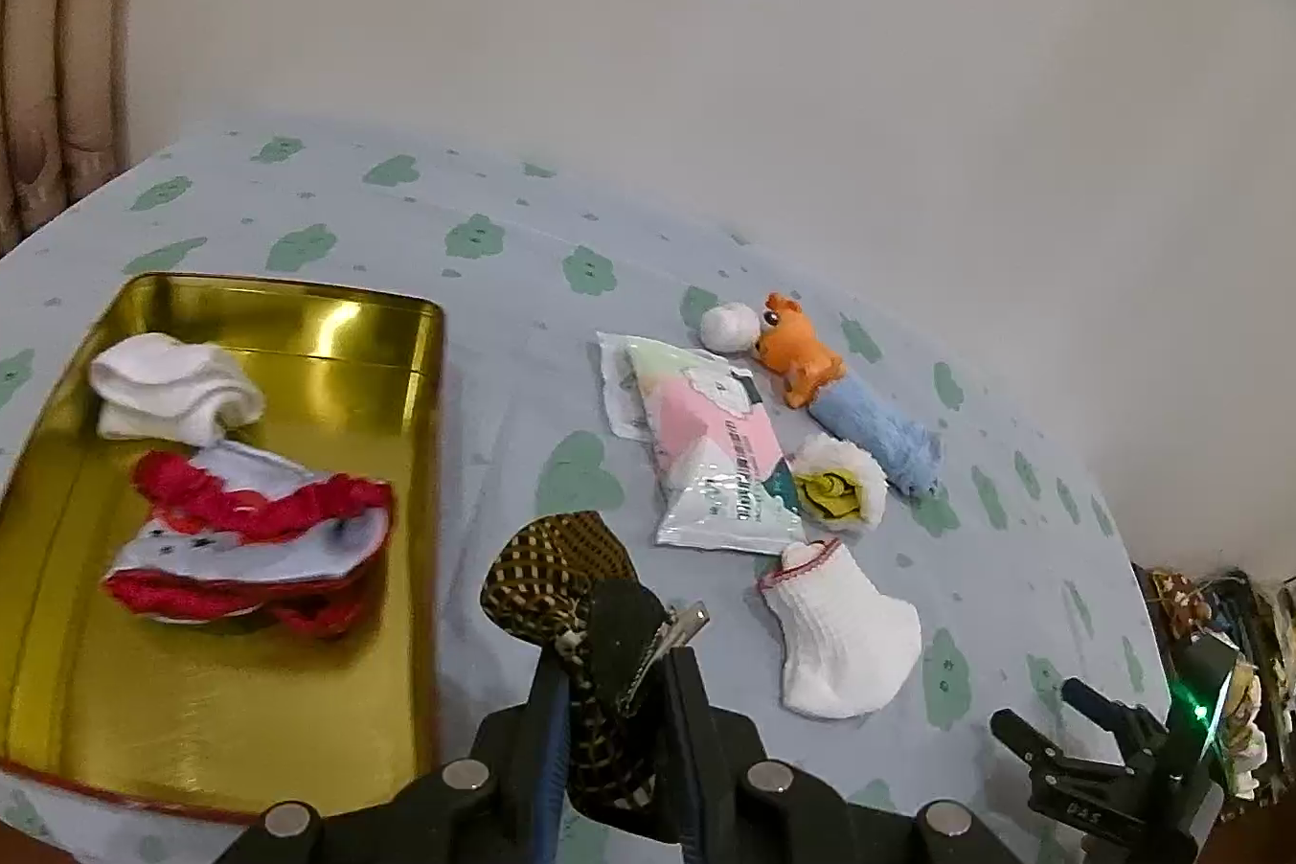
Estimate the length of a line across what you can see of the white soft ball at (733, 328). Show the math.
Physical span ≈ 4.4 cm
Endpoints: (699, 328), (760, 328)
Span in pixels = 760 - 699 = 61 px
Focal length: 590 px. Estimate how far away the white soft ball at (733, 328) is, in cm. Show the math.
Distance from the camera = focal length · physical span / span in pixels = 590 · 4.4 / 61 = 42.6 cm
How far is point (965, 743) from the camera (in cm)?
27.9
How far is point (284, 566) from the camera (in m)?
0.171
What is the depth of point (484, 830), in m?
0.067
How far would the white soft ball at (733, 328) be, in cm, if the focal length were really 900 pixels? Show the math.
Distance from the camera = focal length · physical span / span in pixels = 900 · 4.4 / 61 = 64.9 cm
